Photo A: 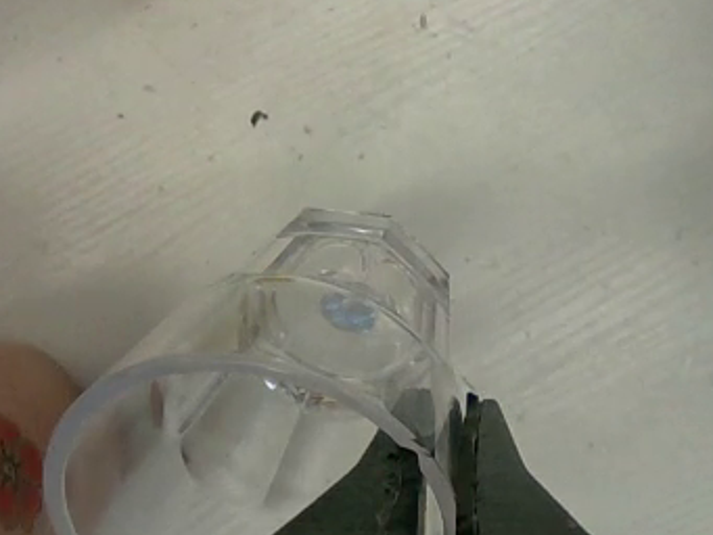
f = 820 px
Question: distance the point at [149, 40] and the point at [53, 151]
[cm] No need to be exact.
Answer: I get 4 cm.

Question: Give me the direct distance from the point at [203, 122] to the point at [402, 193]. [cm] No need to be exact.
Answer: Approximately 6 cm.

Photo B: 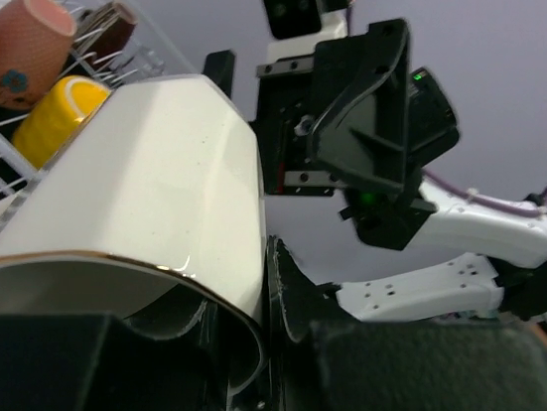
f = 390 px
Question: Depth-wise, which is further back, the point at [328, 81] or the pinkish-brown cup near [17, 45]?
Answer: The pinkish-brown cup near [17, 45], it's more distant.

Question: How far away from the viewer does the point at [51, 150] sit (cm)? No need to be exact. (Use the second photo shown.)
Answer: It's 36 cm away.

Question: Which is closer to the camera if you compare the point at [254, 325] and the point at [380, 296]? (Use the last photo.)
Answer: The point at [254, 325] is closer.

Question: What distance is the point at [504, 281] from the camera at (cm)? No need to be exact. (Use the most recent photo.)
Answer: That's 45 cm.

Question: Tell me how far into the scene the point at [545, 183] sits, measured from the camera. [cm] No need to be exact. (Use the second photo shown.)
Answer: I'd estimate 69 cm.

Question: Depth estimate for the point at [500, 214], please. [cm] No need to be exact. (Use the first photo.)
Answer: I'd say 24 cm.

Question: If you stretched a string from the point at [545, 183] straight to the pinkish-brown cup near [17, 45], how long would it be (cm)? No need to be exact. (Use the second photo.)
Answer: That's roughly 81 cm.

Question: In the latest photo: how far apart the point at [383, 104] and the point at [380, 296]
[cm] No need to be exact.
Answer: Straight line: 33 cm.

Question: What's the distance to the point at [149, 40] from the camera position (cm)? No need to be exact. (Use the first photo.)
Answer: The camera is 24 cm from the point at [149, 40].

